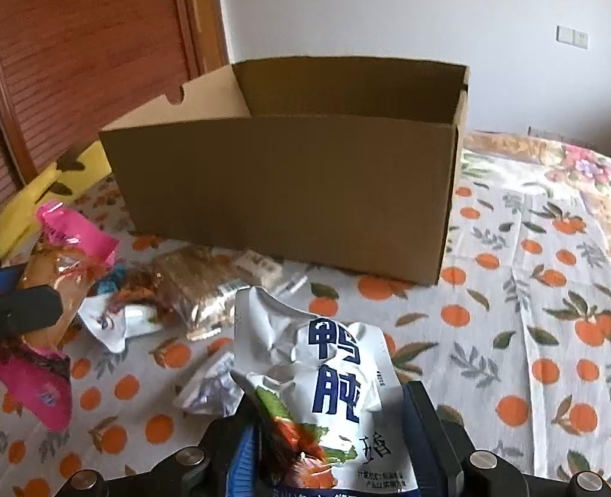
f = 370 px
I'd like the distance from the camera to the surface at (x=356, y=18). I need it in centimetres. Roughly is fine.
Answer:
169 centimetres
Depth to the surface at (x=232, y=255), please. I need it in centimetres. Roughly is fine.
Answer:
31 centimetres
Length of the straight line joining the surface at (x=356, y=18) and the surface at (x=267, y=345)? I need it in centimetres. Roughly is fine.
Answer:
205 centimetres
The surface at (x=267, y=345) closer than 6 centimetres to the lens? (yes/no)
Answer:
no
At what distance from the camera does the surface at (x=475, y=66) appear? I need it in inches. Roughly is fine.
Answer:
63 inches
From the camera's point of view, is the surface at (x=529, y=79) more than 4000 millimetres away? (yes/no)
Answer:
no
